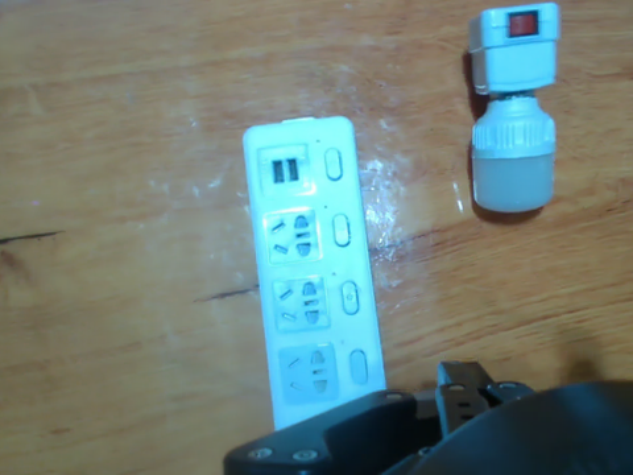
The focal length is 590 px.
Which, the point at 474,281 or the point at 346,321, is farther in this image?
the point at 474,281

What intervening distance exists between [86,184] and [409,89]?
0.23 metres

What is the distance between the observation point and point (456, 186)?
1.308 feet

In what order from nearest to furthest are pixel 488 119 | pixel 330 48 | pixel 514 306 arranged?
pixel 488 119 < pixel 514 306 < pixel 330 48

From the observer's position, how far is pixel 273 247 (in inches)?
14.57

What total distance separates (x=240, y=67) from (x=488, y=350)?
10.01 inches

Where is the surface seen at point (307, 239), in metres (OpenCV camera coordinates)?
(-0.005, 0.001, 0.369)

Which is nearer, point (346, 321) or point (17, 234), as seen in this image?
point (346, 321)

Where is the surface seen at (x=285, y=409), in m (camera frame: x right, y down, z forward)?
(-0.018, 0.103, 0.361)

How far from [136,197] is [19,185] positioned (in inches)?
3.08

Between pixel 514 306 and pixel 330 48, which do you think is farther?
pixel 330 48

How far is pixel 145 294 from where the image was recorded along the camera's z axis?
1.322 ft

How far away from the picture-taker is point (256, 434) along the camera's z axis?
15.35 inches

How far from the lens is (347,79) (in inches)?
16.18

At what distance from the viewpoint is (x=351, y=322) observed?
1.190 feet

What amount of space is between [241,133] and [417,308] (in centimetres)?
16.7

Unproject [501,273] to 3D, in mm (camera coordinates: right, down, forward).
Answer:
(124, 24, 391)

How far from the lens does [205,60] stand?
41.8 cm

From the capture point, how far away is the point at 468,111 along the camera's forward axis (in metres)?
0.40

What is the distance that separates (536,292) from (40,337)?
32.7 cm

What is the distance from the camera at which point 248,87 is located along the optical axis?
0.41 meters

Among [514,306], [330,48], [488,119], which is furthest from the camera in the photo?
[330,48]

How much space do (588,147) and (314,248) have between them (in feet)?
0.66
